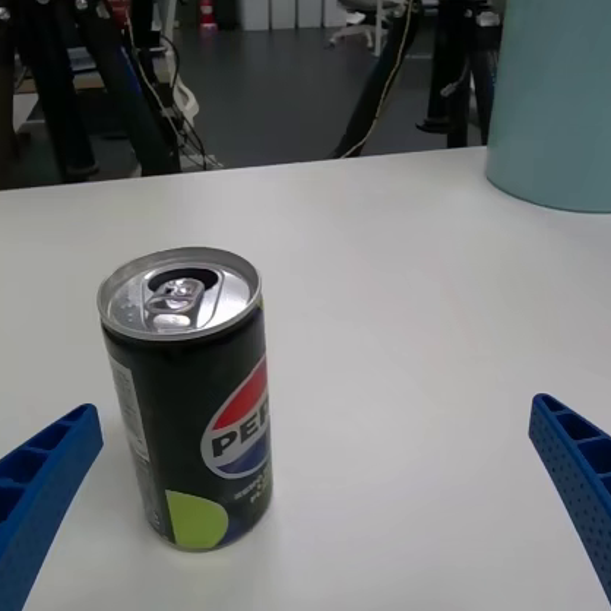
Query: Moving the light blue bin at <585, 91> away from the photo's centre by pushing: which side is the pusher on, left or right?
Result: left
Query: To slide the light blue bin at <585, 91> away from the centre of the photo, which side of it should I push, left or right?
Result: left
